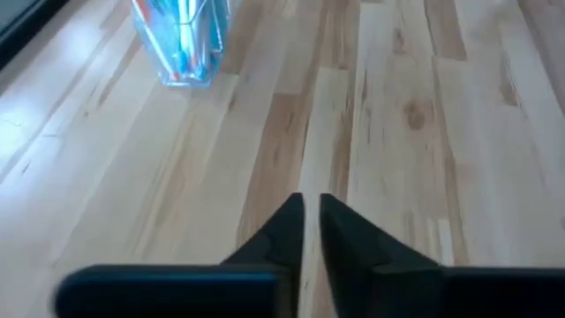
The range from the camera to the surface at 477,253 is 232 mm.
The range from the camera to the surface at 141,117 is 303 mm.
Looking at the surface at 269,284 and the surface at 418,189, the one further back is the surface at 418,189.
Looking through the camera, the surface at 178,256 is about 232 mm away.
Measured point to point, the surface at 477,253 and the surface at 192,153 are 267 mm apart.
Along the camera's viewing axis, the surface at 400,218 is 247 mm out.
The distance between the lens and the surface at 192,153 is 281 mm.
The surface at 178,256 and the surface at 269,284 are 223 mm apart.
